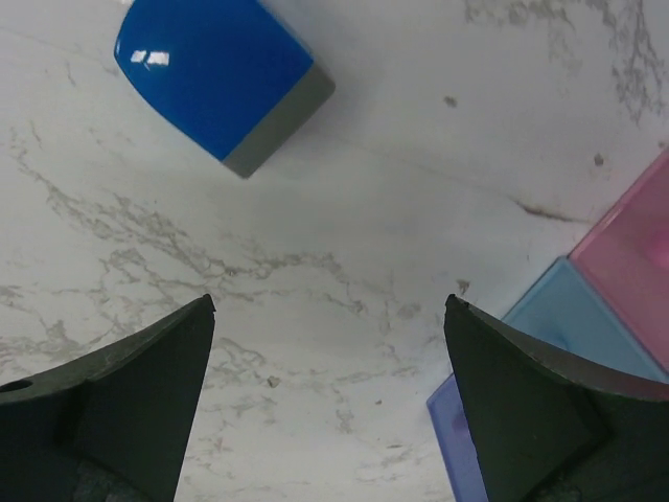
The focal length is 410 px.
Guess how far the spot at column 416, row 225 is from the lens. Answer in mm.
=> It's about 186 mm away.
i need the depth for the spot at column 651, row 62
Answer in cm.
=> Looks like 15.1 cm.
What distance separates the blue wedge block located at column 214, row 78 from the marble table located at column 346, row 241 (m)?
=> Around 0.094 m, point to point.
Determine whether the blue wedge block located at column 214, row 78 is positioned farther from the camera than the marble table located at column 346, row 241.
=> nope
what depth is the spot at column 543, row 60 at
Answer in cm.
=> 14.4 cm from the camera.
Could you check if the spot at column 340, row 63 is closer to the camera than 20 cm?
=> yep
